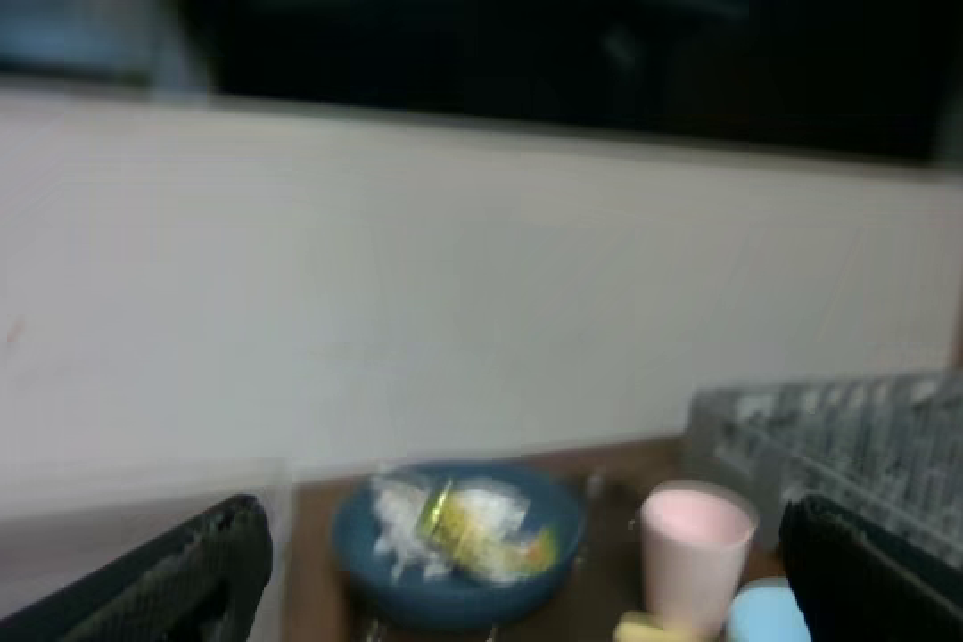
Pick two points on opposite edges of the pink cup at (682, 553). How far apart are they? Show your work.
Real size ≈ 6.8 cm
Endpoints: (642, 541), (741, 572)
Size in the image = sqrt((741 - 642)^2 + (572 - 541)^2) = 104 px
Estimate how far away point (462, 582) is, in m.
0.442
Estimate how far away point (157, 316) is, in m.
0.538
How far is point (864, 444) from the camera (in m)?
0.685
